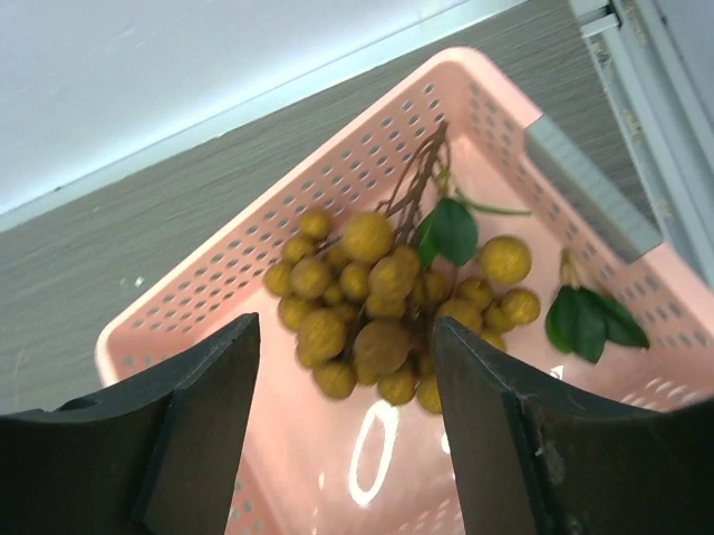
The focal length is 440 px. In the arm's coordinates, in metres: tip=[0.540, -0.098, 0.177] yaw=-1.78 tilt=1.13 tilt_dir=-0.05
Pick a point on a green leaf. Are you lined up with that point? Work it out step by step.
Green leaf: pixel (454, 233)
Spot straight below the gripper: (396, 341)
Error right in the picture ≈ 0.029 m
Error up in the picture ≈ 0.059 m
Picture right, in the arm's axes = (cos(yaw), sin(yaw)) = (cos(-1.78), sin(-1.78)) = (-0.208, -0.978)
Picture up, in the arm's axes = (-sin(yaw), cos(yaw)) = (0.978, -0.208)
Move = error right × picture right + error up × picture up = 0.029 × (-0.208, -0.978) + 0.059 × (0.978, -0.208) = (0.052, -0.041) m
Goal = tip + move = (0.540, -0.098) + (0.052, -0.041) = (0.592, -0.139) m
Distance to move = √(0.052² + (-0.041)²) = 0.066 m
Lined up (within 0.02 m)? 0.066 ≥ 0.02, so no
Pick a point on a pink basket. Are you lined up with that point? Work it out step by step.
Pink basket: pixel (358, 465)
Spot straight below the gripper: (396, 341)
Error right in the picture ≈ -0.047 m
Error up in the picture ≈ -0.075 m
Picture right, in the arm's axes = (cos(yaw), sin(yaw)) = (cos(-1.78), sin(-1.78)) = (-0.208, -0.978)
Picture up, in the arm's axes = (-sin(yaw), cos(yaw)) = (0.978, -0.208)
Move = error right × picture right + error up × picture up = -0.047 × (-0.208, -0.978) + (-0.075) × (0.978, -0.208) = (-0.064, 0.062) m
Goal = tip + move = (0.540, -0.098) + (-0.064, 0.062) = (0.476, -0.036) m
Distance to move = √((-0.064)² + 0.062²) = 0.089 m
Lined up (within 0.02 m)? 0.089 ≥ 0.02, so no
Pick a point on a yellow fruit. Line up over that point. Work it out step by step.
Yellow fruit: pixel (504, 256)
Spot straight below the gripper: (396, 341)
Error right in the picture ≈ 0.054 m
Error up in the picture ≈ 0.042 m
Picture right, in the arm's axes = (cos(yaw), sin(yaw)) = (cos(-1.78), sin(-1.78)) = (-0.208, -0.978)
Picture up, in the arm's axes = (-sin(yaw), cos(yaw)) = (0.978, -0.208)
Move = error right × picture right + error up × picture up = 0.054 × (-0.208, -0.978) + 0.042 × (0.978, -0.208) = (0.030, -0.062) m
Goal = tip + move = (0.540, -0.098) + (0.030, -0.062) = (0.570, -0.160) m
Distance to move = √(0.030² + (-0.062)²) = 0.069 m
Lined up before moving (within 0.02 m)? 0.069 ≥ 0.02, so no
